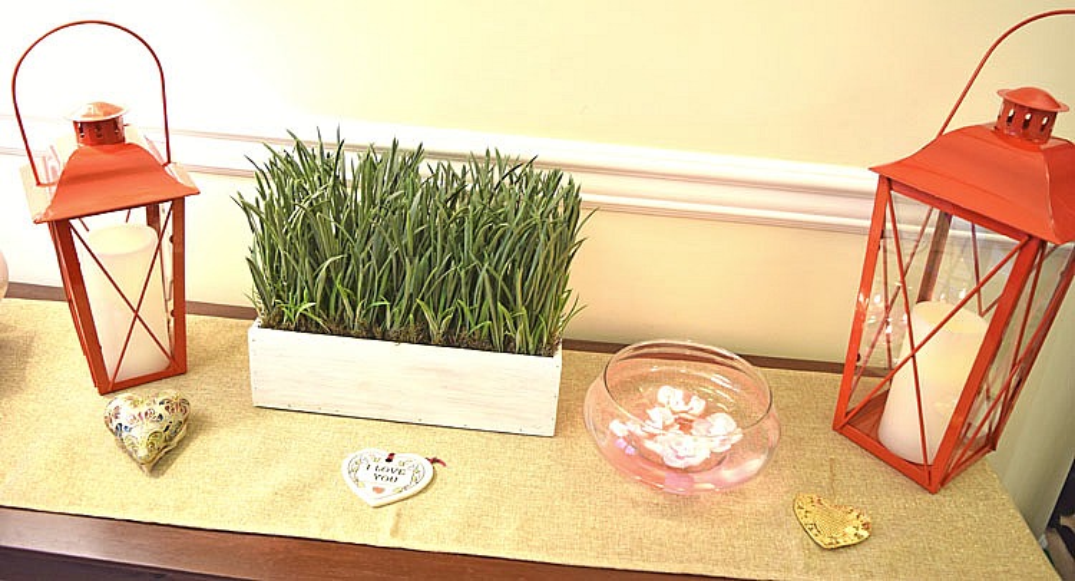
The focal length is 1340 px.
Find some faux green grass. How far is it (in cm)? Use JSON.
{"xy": [413, 248], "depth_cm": 121.6}
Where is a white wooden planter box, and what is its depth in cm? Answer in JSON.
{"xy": [403, 382], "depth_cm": 124.9}
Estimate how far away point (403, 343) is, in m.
1.231
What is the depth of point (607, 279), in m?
1.436
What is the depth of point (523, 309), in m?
1.205
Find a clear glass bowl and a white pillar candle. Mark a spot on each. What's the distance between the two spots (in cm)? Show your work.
Clear glass bowl: pixel (682, 416), depth ≈ 127.9 cm
White pillar candle: pixel (932, 379), depth ≈ 121.7 cm
Difference in the image plane ≈ 22.4 cm
Depth difference = 127.9 − 121.7 = 6.2 cm
Total distance = √(difference in the image plane² + depth difference²) = √(22.4² + 6.2²) = 23.2 cm
